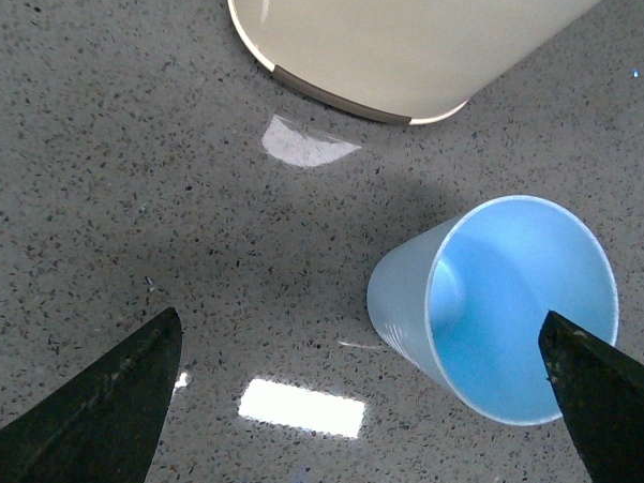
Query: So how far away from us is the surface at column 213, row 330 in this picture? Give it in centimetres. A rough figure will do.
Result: 20 centimetres
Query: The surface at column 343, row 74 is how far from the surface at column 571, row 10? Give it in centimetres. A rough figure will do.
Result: 8 centimetres
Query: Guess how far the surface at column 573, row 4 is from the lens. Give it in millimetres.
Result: 135 millimetres
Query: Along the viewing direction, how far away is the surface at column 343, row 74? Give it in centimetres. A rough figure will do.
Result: 19 centimetres
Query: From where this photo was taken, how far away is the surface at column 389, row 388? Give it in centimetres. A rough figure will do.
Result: 22 centimetres
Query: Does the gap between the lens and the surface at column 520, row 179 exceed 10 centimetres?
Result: yes
